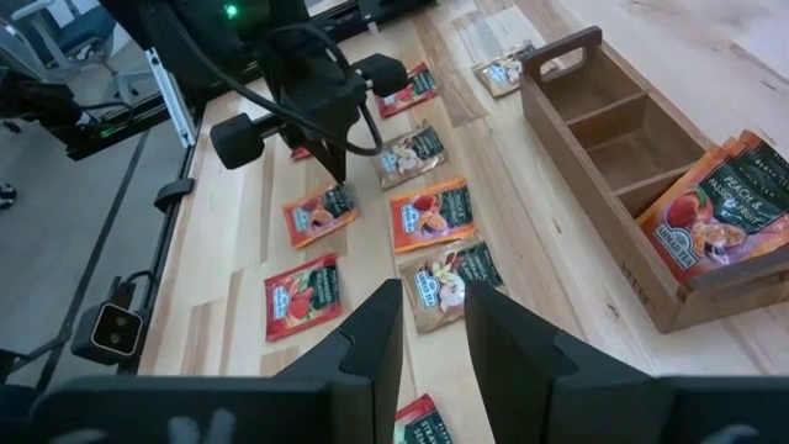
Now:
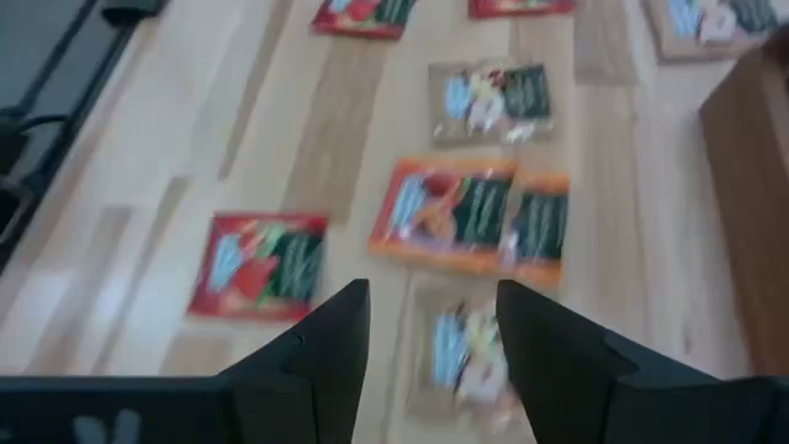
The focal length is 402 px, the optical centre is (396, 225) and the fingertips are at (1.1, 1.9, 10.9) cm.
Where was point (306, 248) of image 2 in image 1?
[327, 275]
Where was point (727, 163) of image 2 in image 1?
[540, 130]
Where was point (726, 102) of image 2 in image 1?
[527, 103]
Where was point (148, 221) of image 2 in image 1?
[224, 303]
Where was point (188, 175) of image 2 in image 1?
[240, 268]
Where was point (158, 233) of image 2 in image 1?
[232, 307]
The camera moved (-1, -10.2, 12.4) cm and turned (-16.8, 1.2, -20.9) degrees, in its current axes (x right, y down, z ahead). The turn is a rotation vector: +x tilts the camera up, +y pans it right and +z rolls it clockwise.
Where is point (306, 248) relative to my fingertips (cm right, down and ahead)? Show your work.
In image 1: (327, 275)
Lens distortion: small
Without the rotation = (327, 275) rotated by (16.8, -1.2, 20.9) degrees = (325, 129)
Disparity in y = 129 - 248 = -119 px
Pixels from centre = 129 - 225 = -96 px
Depth = (focal length · move down - pixels from centre · move ahead) / disparity = (402 · (-10.2) - (-96) · 12.4) / (-119) = (-4100.4 - (-1190.4)) / (-119) = -2910 / (-119) = 24.5 cm
Right of the camera = (x - centre x) · depth / focal length = (306 - 396) · 24.5 / 402 = -5.5 cm
Down from the camera = (y - centre y) · depth / focal length = (248 - 225) · 24.5 / 402 = 1.4 cm
From the fingertips = (right, down, depth) - fingertips = (-5.5, 1.4, 24.5) - (1.1, 1.9, 10.9) = (-6.6, -0.5, 13.6) cm
Between the fingers? no
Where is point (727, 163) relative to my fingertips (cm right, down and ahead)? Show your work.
In image 1: (540, 130)
Lens distortion: small
Without the rotation = (540, 130) rotated by (16.8, -1.2, 20.9) degrees = (593, 62)
Disparity in x = 593 - 727 = -134 px
Pixels from centre = 593 - 396 = 197 px
Depth = (focal length · move right - pixels from centre · move ahead) / disparity = (402 · (-1) - 197 · 12.4) / (-134) = (-402 - 2442.8) / (-134) = -2844.8 / (-134) = 21.2 cm
Right of the camera ≈ 17.7 cm
Down from the camera ≈ -3.3 cm
From the fingertips = (right, down, depth) - fingertips = (17.7, -3.3, 21.2) - (1.1, 1.9, 10.9) = (16.6, -5.2, 10.3) cm
Between the fingers? no
